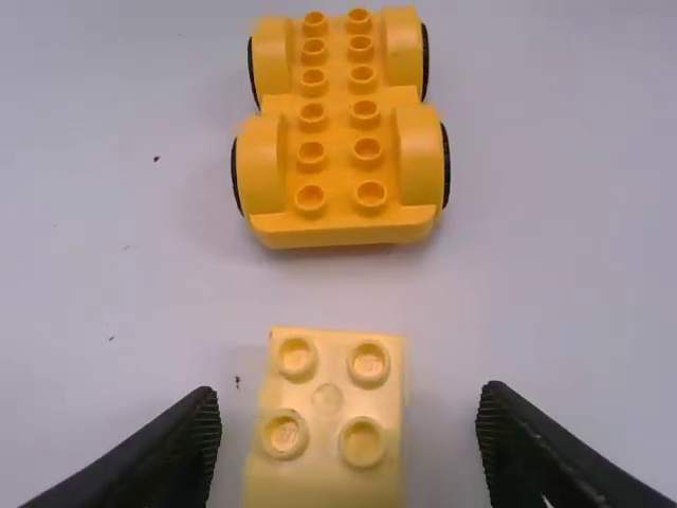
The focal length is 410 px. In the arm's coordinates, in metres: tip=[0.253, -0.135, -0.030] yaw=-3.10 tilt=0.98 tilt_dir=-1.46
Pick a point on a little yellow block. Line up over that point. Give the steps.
Little yellow block: at (329, 398)
Spot straight below the gripper: (349, 407)
Gap right in the image ≈ -0.003 m
Gap up in the image ≈ 0.000 m
Image right, in the arm's axes = (cos(yaw), sin(yaw)) = (cos(-3.10), sin(-3.10)) = (-0.999, -0.042)
Image up, in the arm's axes = (-sin(yaw), cos(yaw)) = (0.042, -0.999)
Move = gap right · image right + gap up · image up = -0.003 · (-0.999, -0.042) + 0.000 · (0.042, -0.999) = (0.003, 0.000) m
Goal = tip + move = (0.253, -0.135) + (0.003, 0.000) = (0.256, -0.135) m
Distance to move = √(0.003² + 0.000²) = 0.003 m
Already lined up (within 0.02 m)? 0.003 < 0.02, so yes
